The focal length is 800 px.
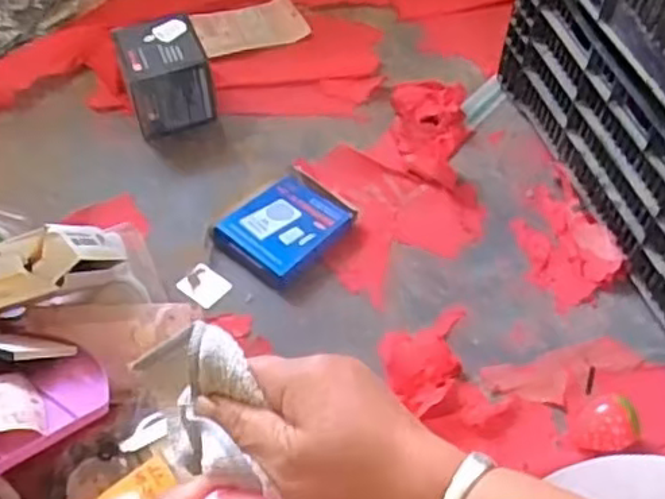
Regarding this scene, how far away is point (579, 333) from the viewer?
972 millimetres

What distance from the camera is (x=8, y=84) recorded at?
1188 mm

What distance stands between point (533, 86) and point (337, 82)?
28.9cm

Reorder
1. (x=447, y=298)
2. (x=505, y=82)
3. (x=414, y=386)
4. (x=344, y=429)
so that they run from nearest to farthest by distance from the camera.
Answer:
1. (x=344, y=429)
2. (x=414, y=386)
3. (x=447, y=298)
4. (x=505, y=82)

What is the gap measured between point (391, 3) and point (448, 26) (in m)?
0.115

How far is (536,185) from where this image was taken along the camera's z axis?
109.8 cm

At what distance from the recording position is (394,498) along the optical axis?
302 mm

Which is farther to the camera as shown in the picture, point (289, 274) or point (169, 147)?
point (169, 147)

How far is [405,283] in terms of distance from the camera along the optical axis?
991 mm

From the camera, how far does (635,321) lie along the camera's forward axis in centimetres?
98.0

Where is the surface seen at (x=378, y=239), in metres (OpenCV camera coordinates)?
(0.059, -0.013, 1.027)

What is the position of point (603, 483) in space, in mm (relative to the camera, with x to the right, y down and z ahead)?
(130, 112, 379)

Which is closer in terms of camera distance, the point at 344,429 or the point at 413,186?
the point at 344,429

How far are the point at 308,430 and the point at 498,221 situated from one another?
2.582ft

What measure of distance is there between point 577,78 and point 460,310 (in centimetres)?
33.8

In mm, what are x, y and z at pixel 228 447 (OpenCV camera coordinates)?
(-42, 80, 325)

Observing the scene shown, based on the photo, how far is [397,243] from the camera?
1020 mm

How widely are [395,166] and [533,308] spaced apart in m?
0.271

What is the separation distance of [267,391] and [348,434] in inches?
1.83

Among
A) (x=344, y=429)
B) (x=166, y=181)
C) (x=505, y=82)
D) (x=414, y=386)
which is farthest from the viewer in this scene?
(x=505, y=82)

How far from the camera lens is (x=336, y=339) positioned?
3.188ft

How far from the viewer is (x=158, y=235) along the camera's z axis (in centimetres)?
103.6

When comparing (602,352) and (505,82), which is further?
(505,82)
